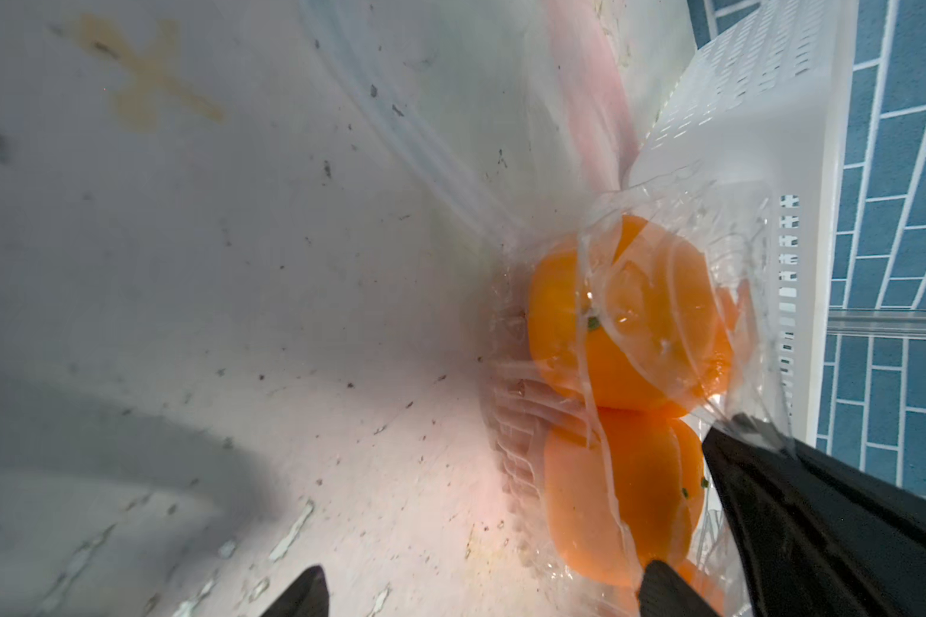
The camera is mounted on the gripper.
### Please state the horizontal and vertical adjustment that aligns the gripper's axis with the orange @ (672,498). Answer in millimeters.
right 66 millimeters and down 22 millimeters

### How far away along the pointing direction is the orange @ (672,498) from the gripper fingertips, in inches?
about 1.5 inches

